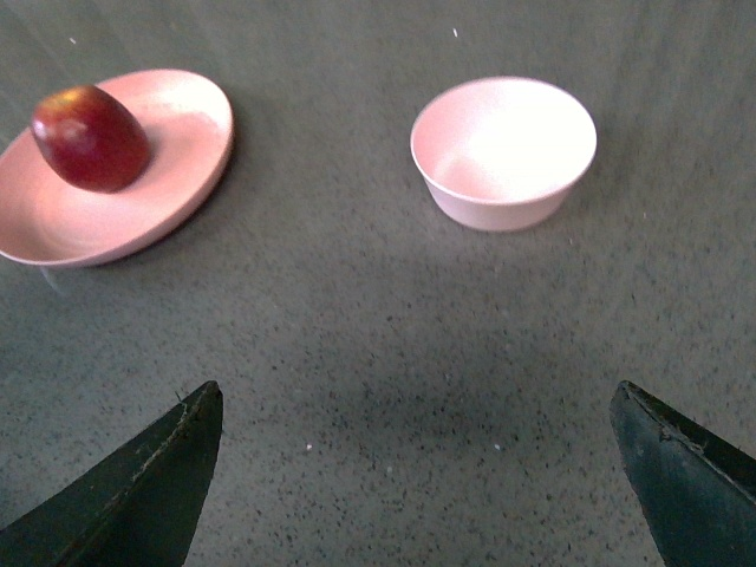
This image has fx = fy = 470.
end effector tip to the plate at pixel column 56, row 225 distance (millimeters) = 407
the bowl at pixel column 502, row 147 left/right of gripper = right
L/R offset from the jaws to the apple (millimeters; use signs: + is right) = -234
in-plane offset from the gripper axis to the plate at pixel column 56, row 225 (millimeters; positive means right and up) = (-278, -79)
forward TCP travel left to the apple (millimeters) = 298
